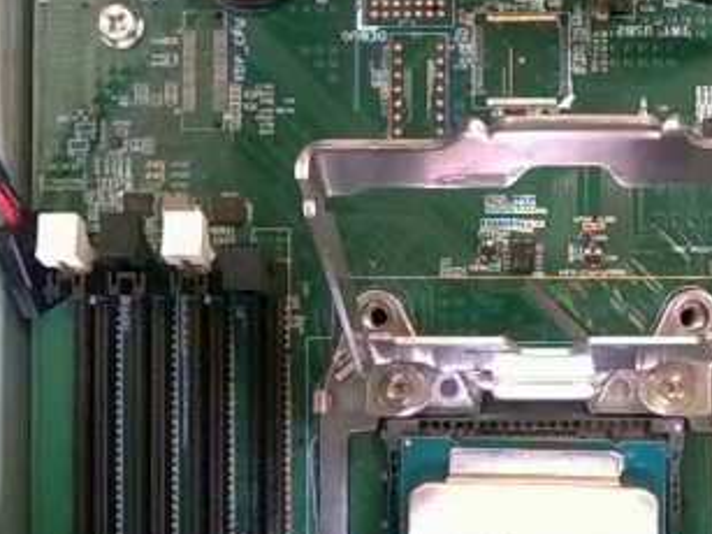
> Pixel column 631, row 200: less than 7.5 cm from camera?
no
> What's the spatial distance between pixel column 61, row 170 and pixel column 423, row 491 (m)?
approximately 0.088 m
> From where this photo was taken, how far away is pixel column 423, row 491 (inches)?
approximately 5.9 in
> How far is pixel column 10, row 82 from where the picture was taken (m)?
approximately 0.172 m
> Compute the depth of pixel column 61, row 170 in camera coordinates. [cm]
approximately 17.4 cm
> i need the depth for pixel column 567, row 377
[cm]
approximately 15.3 cm
